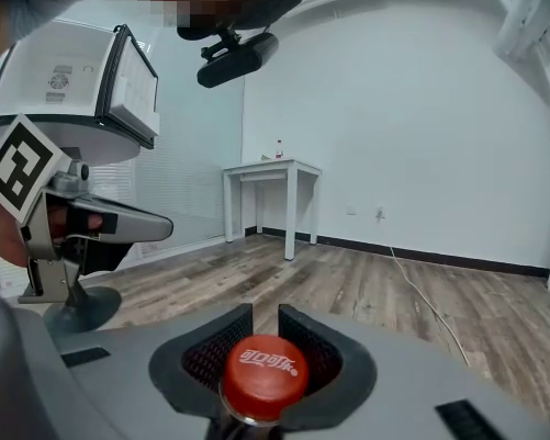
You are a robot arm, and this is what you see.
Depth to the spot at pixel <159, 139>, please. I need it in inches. ~40.5in
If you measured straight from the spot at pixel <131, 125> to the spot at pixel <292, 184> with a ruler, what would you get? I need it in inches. ~38.1in
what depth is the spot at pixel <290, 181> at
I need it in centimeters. ~114.2cm
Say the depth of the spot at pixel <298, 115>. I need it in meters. ~1.587m
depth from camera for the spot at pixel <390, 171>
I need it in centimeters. ~121.7cm
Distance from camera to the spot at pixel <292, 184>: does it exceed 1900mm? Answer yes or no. no
